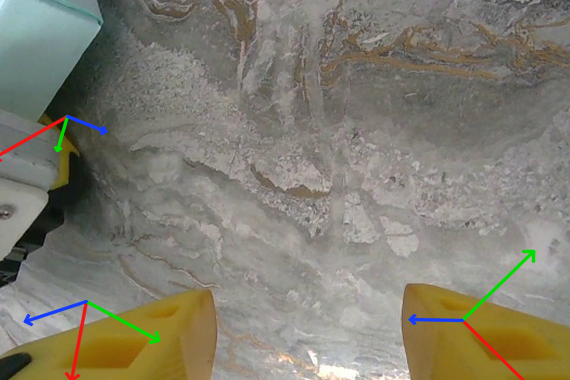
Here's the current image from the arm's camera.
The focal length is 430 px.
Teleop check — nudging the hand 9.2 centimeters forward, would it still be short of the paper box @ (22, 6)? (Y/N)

Y.

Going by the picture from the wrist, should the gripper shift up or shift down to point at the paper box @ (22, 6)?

Up.

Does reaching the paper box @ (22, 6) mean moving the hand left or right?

Left.

